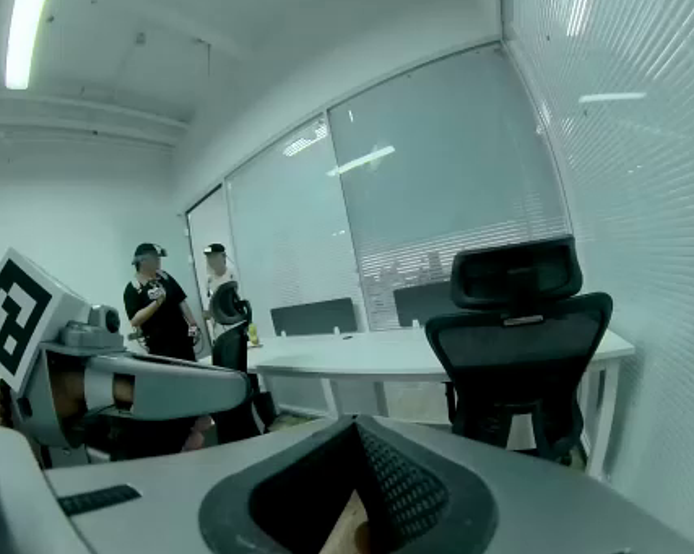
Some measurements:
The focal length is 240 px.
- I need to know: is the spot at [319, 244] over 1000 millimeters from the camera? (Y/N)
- Y.
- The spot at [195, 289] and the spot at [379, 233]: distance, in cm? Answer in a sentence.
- The spot at [379, 233] lies at a distance from the spot at [195, 289] of about 252.9 centimeters.
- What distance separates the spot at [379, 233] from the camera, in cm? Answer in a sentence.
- The distance from the camera to the spot at [379, 233] is 153.8 centimeters.
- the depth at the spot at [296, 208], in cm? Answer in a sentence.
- The range from the camera to the spot at [296, 208] is 185.5 centimeters.
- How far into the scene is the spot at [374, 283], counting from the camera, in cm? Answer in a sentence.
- The camera sees the spot at [374, 283] at a depth of 157.4 centimeters.
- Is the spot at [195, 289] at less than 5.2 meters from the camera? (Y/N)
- Y.
